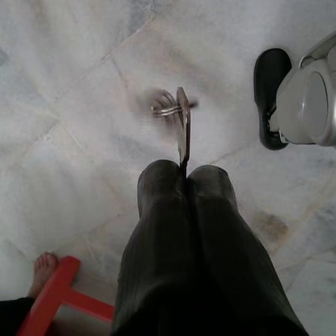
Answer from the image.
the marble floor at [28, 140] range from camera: 0.74 m
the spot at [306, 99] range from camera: 0.27 m
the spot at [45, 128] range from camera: 0.72 m
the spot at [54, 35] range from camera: 0.64 m
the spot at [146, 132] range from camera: 0.67 m
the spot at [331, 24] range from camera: 0.53 m
